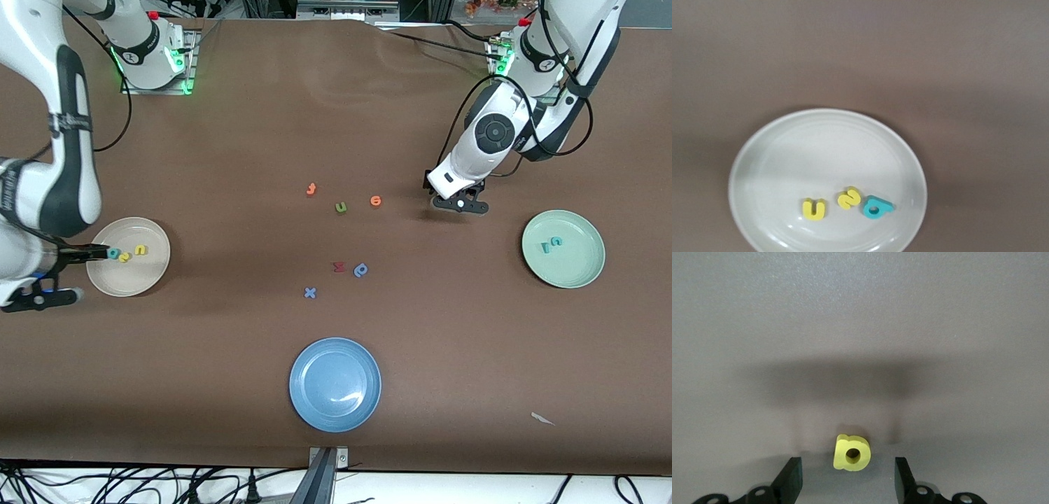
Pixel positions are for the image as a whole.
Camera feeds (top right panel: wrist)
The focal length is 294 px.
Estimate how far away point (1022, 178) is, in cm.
33.5
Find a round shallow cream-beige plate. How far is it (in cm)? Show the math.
Pixel: (828, 192)
Edge pixels: (728, 193), (927, 193)
Size in the image = 927 - 728 = 199 px
Actual size ≈ 19.8 cm
Distance from the camera = focal length × actual size / size in the image = 294 × 19.8 / 199 = 29.3 cm
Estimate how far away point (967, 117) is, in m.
0.30
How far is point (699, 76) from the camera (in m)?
0.27
